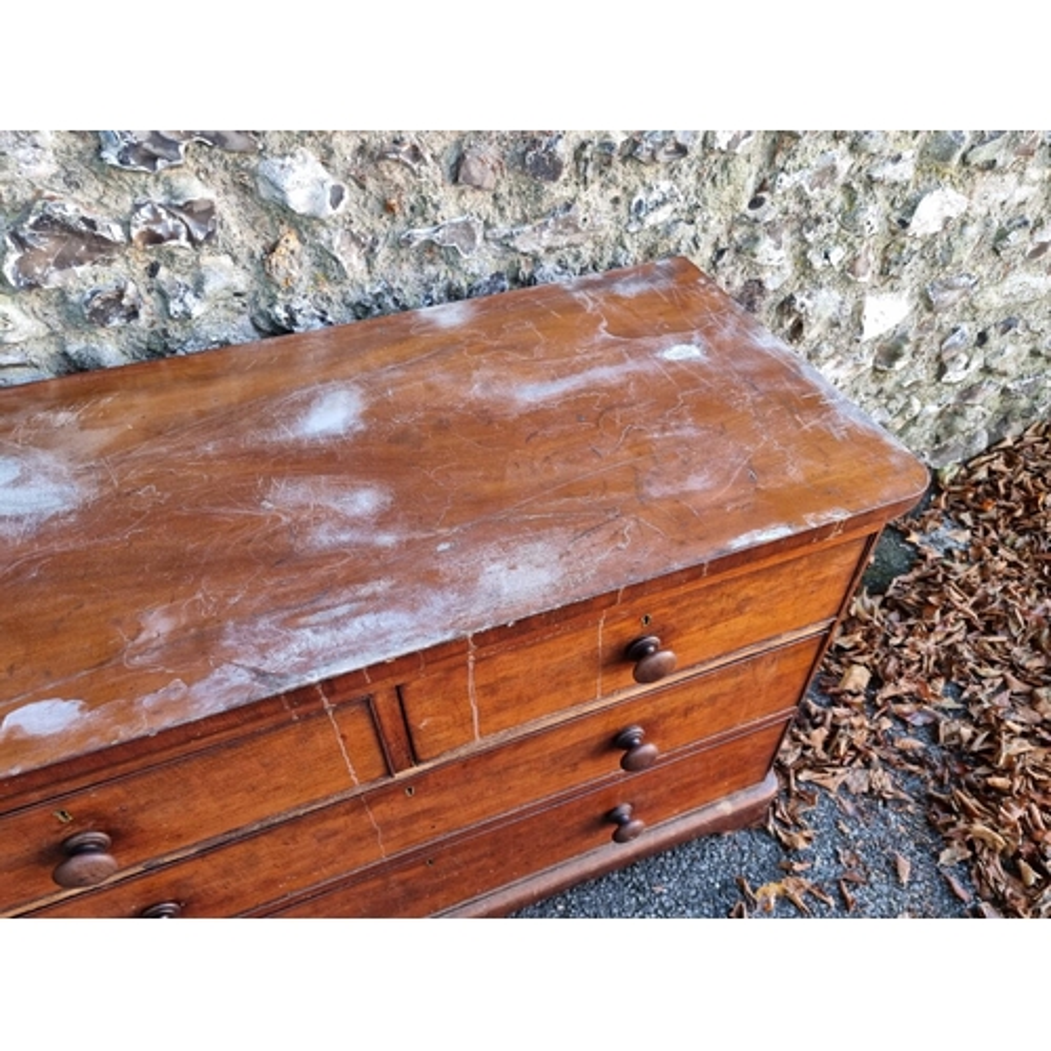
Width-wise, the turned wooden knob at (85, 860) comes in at 2.1 in.
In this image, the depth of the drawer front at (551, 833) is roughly 45.3 in.
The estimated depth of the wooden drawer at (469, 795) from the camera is 39.4 in.
